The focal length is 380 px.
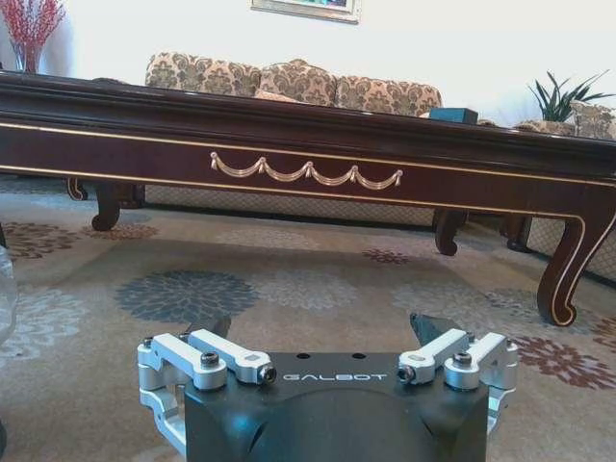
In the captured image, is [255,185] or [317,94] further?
[317,94]

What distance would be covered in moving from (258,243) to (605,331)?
3.983 ft

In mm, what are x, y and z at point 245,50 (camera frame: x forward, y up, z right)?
(2779, 1360, -425)

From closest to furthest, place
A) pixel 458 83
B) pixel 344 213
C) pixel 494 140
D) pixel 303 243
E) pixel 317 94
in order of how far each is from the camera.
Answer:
1. pixel 494 140
2. pixel 303 243
3. pixel 344 213
4. pixel 317 94
5. pixel 458 83

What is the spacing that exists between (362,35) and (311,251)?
203.8 cm

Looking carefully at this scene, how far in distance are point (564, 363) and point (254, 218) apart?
1599mm

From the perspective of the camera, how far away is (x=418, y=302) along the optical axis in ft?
3.70

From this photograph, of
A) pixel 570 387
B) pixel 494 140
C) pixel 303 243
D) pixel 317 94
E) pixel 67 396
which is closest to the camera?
pixel 67 396

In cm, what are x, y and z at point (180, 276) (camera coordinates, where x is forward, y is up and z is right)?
(114.8, -13.1, -37.5)

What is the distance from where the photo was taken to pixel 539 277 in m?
1.52

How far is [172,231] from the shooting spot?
66.27 inches

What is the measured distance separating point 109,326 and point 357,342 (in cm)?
55.1

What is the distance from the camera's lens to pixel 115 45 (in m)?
2.70

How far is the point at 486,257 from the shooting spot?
5.786 feet

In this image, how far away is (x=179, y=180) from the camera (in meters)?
0.87

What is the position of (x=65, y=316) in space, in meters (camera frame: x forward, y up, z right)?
(0.846, -0.187, -0.537)

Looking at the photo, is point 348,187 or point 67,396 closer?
point 67,396

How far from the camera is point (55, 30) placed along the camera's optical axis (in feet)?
8.67

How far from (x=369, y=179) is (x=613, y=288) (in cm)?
125.6

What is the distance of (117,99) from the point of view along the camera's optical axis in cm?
79.7

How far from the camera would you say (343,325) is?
0.94m

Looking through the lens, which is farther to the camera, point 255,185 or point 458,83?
point 458,83

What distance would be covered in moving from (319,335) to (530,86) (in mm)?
3107
